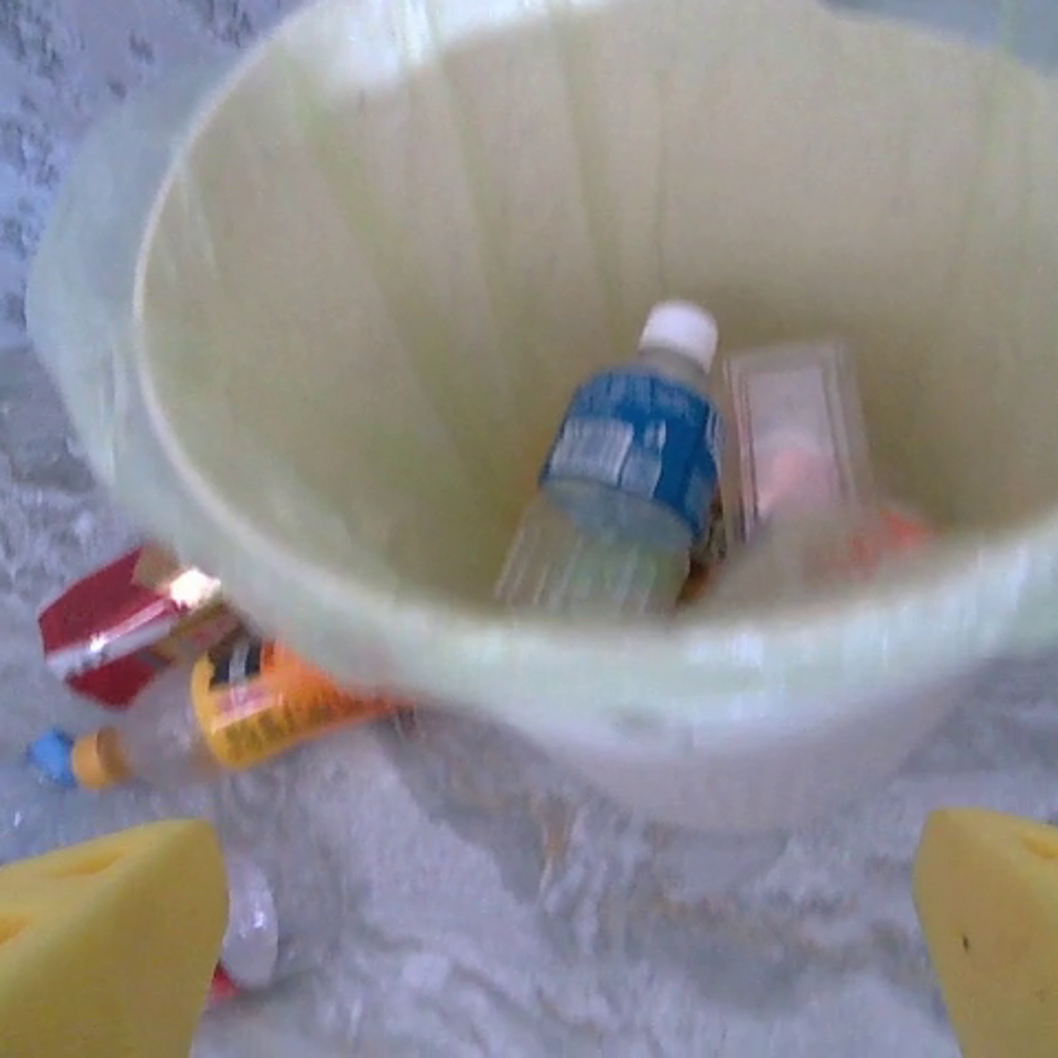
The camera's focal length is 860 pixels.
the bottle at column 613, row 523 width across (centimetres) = 6.1
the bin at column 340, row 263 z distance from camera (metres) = 0.292
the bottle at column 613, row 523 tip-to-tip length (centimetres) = 12.8
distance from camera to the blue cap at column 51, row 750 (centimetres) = 45.0
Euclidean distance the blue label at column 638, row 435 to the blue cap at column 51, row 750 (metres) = 0.362
